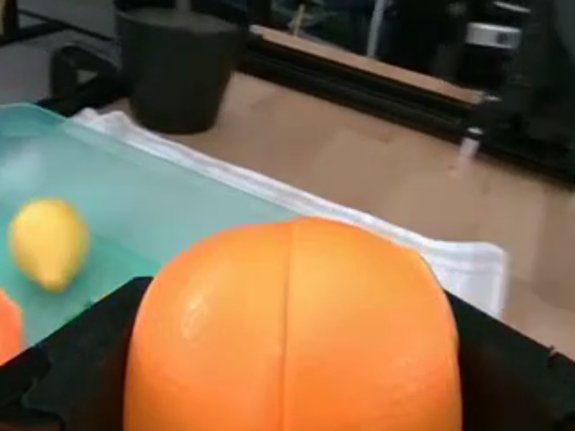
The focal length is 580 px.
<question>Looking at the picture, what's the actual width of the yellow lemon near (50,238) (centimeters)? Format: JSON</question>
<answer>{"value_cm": 4.3}</answer>
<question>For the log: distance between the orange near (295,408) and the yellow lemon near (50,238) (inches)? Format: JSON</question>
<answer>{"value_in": 9.9}</answer>
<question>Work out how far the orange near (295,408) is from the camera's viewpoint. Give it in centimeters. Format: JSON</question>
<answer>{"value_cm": 7.0}</answer>
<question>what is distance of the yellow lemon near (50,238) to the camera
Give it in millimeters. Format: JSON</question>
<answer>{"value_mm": 302}</answer>
